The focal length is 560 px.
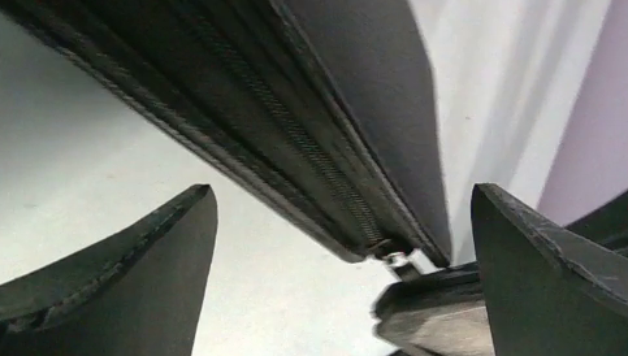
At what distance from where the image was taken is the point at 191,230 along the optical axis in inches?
5.12

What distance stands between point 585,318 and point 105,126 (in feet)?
0.391

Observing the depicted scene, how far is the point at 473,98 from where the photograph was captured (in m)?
0.373

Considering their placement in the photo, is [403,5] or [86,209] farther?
[403,5]

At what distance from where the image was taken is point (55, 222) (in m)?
0.146

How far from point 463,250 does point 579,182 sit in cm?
33.6

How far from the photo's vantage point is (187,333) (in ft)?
0.426

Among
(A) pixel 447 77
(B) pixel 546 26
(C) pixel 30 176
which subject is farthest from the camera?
(B) pixel 546 26

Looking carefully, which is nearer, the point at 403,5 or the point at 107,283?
the point at 107,283

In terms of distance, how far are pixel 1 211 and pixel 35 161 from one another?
0.043 ft

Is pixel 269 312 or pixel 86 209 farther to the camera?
pixel 269 312

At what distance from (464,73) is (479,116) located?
62 millimetres

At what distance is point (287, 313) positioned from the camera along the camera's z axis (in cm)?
26.5

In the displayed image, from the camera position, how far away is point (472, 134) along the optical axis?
40.1cm

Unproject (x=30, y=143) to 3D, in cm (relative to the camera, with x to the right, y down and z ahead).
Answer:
(-6.5, -0.8, 13.2)

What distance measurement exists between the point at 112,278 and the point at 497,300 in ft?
0.276

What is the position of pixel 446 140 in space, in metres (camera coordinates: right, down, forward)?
(0.087, -0.025, 0.362)

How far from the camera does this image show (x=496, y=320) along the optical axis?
5.11 inches

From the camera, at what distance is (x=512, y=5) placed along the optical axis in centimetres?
37.5

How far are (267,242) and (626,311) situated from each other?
0.562ft

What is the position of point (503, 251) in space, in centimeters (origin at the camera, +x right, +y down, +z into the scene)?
(4.1, 1.6, 12.1)

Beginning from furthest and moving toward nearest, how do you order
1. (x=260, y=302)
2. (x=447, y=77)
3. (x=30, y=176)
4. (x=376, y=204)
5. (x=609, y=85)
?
(x=609, y=85)
(x=447, y=77)
(x=260, y=302)
(x=376, y=204)
(x=30, y=176)

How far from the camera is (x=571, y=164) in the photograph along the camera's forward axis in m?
0.733
